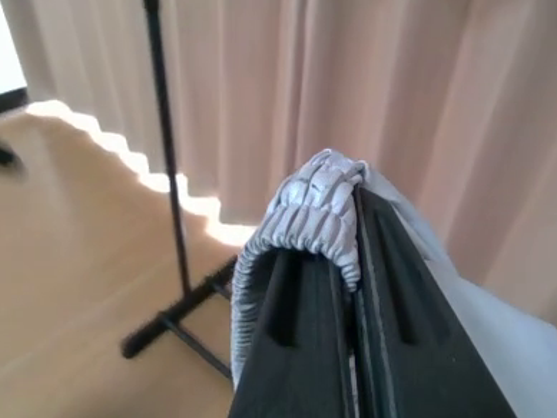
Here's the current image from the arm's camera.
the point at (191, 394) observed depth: 96 cm.
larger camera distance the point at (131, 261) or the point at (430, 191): The point at (131, 261).
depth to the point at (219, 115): 105 cm.
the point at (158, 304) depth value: 112 cm.
